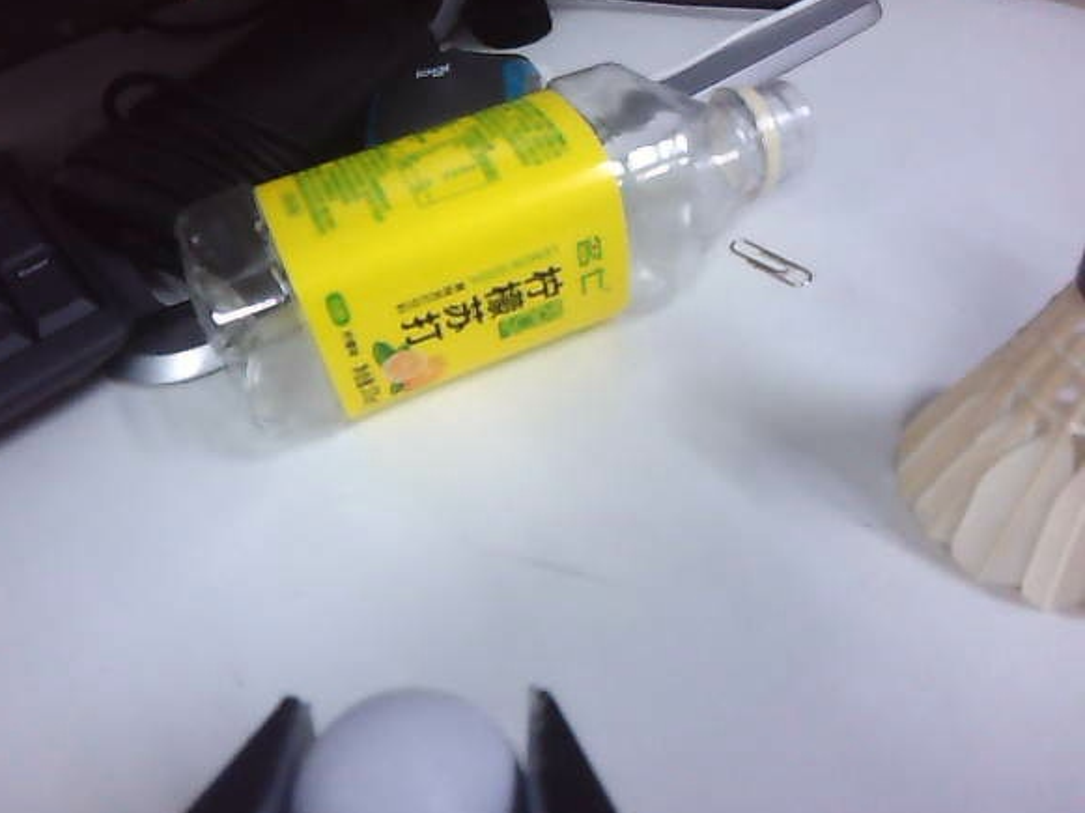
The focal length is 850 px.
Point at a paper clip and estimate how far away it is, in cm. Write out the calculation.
Position in the image: (755, 255)
Endpoints: (732, 243), (809, 282)
Span in the image = √((809 - 732)² + (282 - 243)²) = 86 px
Actual span ≈ 2.7 cm
Distance from the camera = focal length · actual span / span in the image = 850 · 2.7 / 86 = 26.7 cm
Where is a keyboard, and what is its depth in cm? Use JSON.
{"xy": [8, 316], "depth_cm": 23.9}
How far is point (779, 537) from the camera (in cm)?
19.3
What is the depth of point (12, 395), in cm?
22.9
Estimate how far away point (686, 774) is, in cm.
16.1
